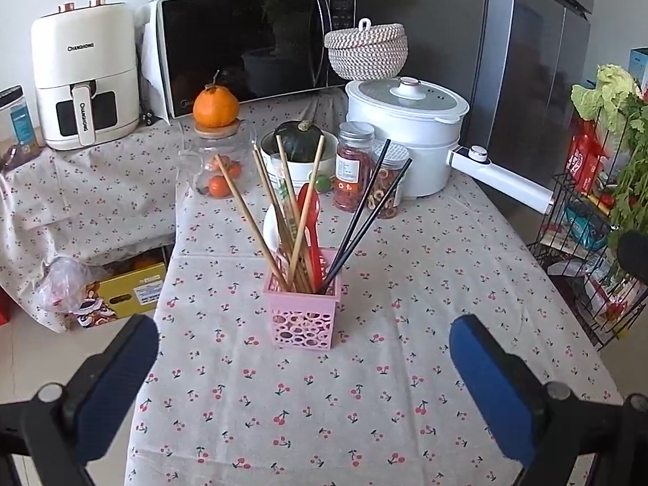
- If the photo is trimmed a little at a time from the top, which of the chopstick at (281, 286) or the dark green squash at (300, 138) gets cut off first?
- the dark green squash
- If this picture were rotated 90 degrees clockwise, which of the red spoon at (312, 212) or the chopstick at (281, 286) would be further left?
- the chopstick
